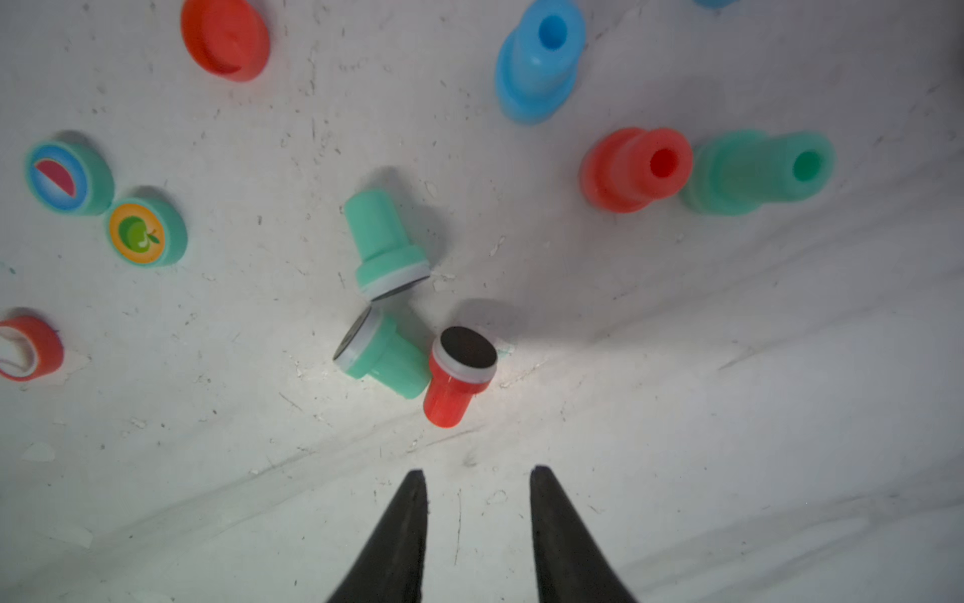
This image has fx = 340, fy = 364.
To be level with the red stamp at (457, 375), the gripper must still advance 3.5 cm.
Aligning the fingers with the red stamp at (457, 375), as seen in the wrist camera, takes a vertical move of 0.8 cm up.
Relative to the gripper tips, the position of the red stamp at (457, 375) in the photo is higher.
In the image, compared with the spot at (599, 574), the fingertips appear higher.
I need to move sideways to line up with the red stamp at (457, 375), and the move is 0.8 cm left.
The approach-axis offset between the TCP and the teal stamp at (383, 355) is 4.0 cm.
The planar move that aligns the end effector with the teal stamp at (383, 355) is 3.5 cm left and 1.3 cm up.
